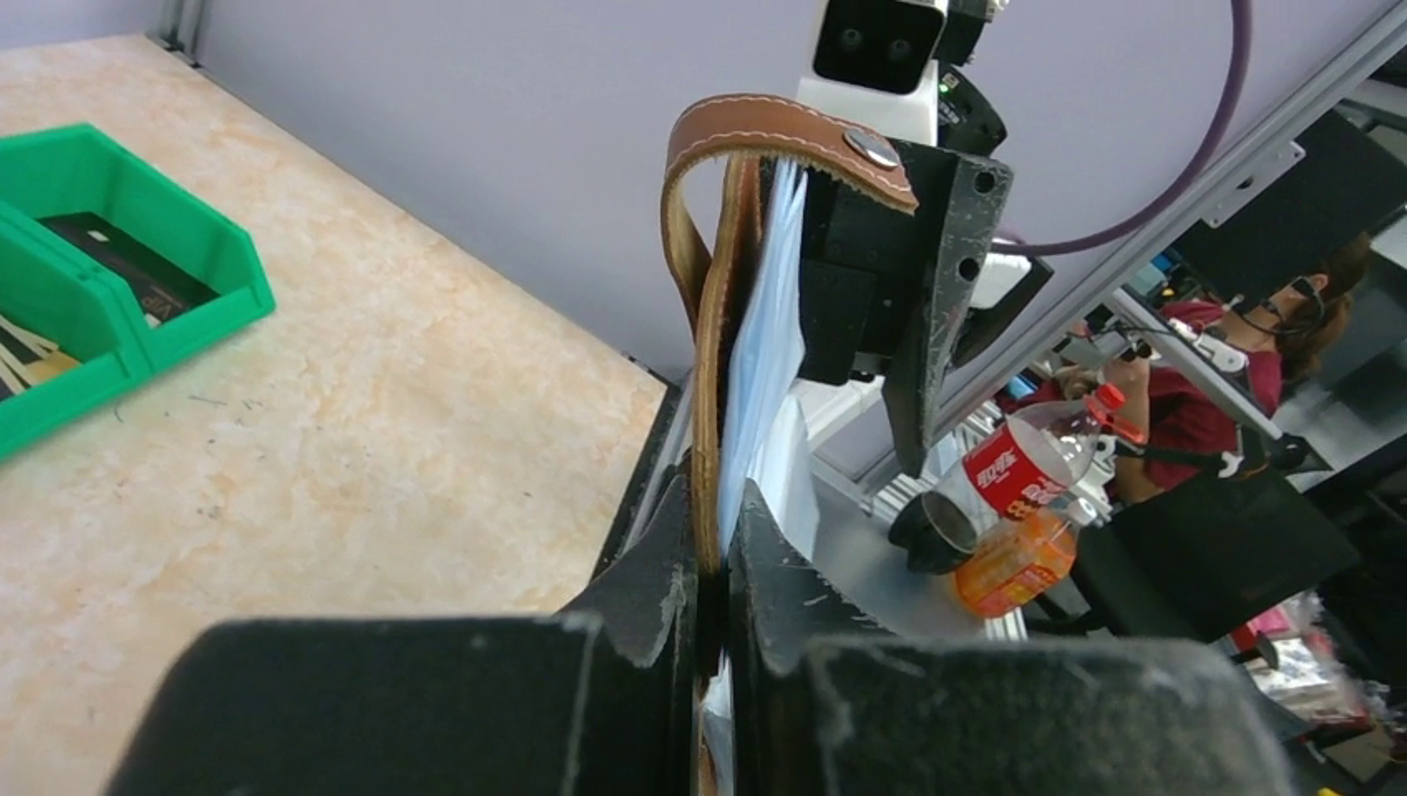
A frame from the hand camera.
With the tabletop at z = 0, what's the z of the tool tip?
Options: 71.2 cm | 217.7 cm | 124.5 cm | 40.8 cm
40.8 cm

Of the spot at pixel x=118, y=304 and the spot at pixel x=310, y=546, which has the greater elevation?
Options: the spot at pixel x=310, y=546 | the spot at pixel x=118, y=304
the spot at pixel x=118, y=304

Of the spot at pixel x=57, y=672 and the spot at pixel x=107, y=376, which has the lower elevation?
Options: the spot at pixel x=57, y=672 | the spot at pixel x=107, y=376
the spot at pixel x=57, y=672

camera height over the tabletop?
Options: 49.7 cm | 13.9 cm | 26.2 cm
49.7 cm

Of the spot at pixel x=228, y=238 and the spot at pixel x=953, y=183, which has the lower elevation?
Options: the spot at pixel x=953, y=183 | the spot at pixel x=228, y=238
the spot at pixel x=228, y=238

